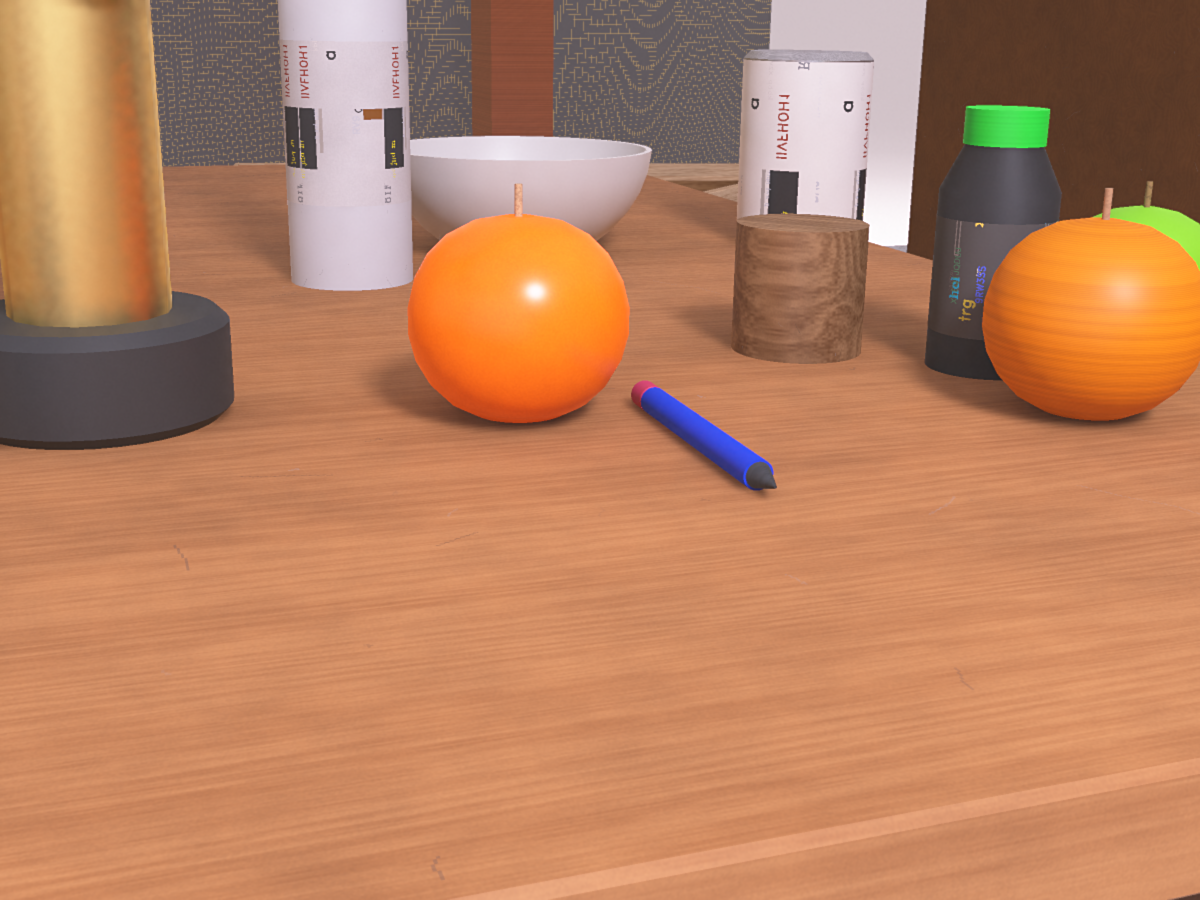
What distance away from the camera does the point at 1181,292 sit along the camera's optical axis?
447 mm

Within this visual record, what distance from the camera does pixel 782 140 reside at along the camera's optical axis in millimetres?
795

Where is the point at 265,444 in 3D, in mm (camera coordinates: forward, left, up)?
(440, 104, 2)

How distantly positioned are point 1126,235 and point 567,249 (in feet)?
0.586

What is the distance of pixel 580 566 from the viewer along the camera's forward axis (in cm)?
34.7

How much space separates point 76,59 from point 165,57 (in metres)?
3.212

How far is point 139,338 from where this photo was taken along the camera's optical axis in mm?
429

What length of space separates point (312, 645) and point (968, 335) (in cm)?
31.4

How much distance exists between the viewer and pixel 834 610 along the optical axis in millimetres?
324

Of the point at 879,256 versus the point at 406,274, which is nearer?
the point at 406,274

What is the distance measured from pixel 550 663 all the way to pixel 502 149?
60.6 cm

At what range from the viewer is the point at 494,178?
0.722 metres

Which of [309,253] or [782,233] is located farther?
[309,253]

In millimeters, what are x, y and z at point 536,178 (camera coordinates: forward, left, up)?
(723, 32, 138)

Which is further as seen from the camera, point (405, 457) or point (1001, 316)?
point (1001, 316)

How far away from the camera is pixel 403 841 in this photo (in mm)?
231

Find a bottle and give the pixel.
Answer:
[984, 227]

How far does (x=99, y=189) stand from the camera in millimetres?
426

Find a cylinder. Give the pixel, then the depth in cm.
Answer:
(799, 287), 54.4 cm
